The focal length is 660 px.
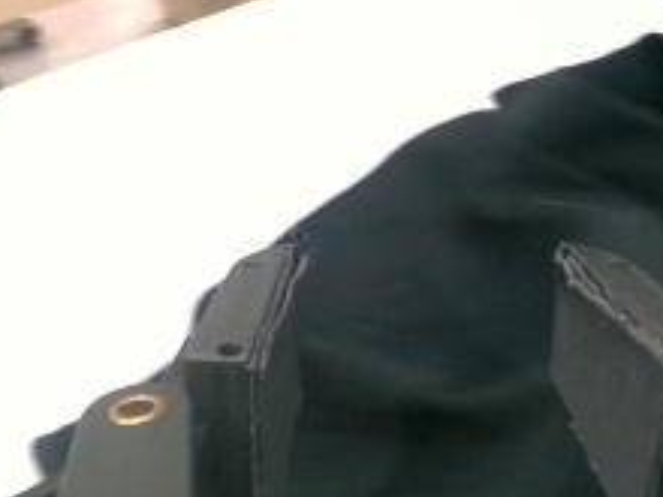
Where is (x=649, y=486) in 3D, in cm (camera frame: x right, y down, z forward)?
(3.7, 2.8, 7.4)

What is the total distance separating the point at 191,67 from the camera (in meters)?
0.442

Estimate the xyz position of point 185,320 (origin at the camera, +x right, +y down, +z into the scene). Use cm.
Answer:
(-5.9, 2.9, 26.8)

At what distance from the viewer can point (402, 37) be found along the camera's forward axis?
0.453 m

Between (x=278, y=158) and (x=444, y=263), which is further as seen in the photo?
(x=278, y=158)

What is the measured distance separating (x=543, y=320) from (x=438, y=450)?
0.194ft

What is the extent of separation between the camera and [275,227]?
1.009ft

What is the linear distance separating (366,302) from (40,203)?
194 mm

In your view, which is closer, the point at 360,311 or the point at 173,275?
the point at 360,311

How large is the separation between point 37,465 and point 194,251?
0.112 metres

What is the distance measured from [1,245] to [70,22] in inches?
81.14

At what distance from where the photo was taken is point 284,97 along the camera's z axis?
1.319 ft

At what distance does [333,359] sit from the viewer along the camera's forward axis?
0.216 metres

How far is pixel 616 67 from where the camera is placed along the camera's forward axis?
0.735ft

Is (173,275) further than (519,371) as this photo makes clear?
Yes

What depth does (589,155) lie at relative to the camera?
0.228 m

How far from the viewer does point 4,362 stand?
25.9 cm

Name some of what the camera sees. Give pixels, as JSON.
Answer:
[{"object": "dark cloth", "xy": [562, 200]}]
